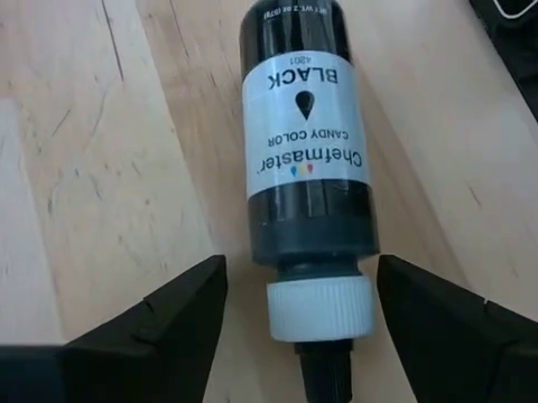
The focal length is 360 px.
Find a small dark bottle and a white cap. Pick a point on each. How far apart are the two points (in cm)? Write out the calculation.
Small dark bottle: pixel (314, 233), depth ≈ 8.6 cm
White cap: pixel (321, 308), depth ≈ 8.3 cm
Offset in the image plane ≈ 1.7 cm
Depth offset = 8.6 - 8.3 = 0.3 cm
Total distance = √(offset in the image plane² + depth offset²) = √(1.7² + 0.3²) = 1.7 cm
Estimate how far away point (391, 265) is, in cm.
9.8
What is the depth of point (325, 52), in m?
0.097
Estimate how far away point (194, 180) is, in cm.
11.7
